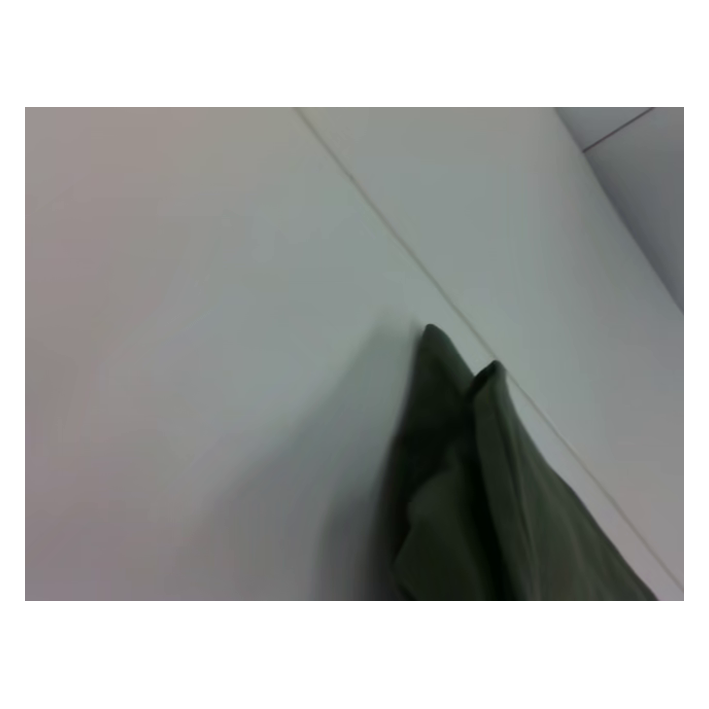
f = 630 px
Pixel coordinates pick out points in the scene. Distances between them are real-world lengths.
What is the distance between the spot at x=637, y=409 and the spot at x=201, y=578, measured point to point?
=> 48.8 centimeters
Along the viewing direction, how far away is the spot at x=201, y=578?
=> 17.7 centimeters
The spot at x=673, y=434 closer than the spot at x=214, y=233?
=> No
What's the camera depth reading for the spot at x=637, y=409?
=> 56.3 centimeters
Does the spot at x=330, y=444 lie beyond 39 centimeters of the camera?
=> No
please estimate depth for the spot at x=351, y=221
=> 32.4 centimeters
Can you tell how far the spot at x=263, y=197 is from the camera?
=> 27.5 centimeters
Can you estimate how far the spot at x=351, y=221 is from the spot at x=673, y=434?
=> 45.3 centimeters
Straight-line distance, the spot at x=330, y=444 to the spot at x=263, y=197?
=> 11.3 centimeters
